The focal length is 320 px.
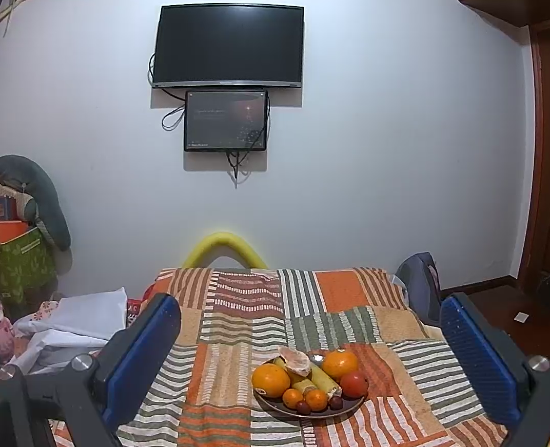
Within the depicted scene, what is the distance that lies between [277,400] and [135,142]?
1.385 metres

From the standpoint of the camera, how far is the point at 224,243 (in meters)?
1.576

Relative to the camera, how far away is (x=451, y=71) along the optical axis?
5.016 feet

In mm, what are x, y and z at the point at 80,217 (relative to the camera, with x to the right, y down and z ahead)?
(-1058, -15, 1479)

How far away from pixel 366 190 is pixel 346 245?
0.319 meters

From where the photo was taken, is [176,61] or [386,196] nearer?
[176,61]

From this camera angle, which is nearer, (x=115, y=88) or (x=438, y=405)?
(x=438, y=405)

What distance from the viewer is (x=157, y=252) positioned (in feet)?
5.179

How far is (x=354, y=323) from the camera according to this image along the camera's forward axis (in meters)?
0.694

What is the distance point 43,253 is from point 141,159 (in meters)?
0.751

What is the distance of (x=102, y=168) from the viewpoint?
1.443 meters

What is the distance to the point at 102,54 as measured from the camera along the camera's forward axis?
130.4 cm

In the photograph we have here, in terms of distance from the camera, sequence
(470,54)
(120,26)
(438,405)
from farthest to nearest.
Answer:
1. (470,54)
2. (120,26)
3. (438,405)

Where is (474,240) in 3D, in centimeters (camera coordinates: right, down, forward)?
(133.2, 13.1, 182.1)

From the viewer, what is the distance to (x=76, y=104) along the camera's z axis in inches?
52.96

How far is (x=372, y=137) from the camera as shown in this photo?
157.3 cm

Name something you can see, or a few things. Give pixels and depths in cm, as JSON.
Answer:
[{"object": "dark round plate", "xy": [316, 415], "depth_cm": 42.2}]

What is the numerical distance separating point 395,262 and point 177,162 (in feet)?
4.388
